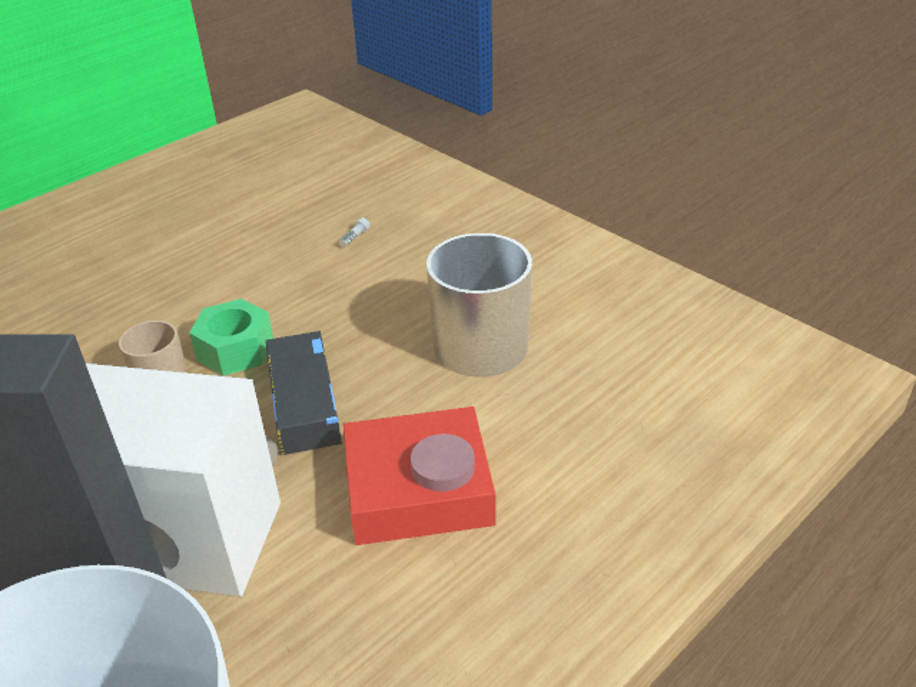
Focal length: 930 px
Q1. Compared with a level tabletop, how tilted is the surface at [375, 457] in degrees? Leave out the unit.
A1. 0

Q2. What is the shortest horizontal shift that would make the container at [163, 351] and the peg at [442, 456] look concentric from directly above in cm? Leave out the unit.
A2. 19

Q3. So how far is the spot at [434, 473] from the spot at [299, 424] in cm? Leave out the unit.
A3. 8

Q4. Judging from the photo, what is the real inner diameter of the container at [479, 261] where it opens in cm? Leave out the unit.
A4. 5

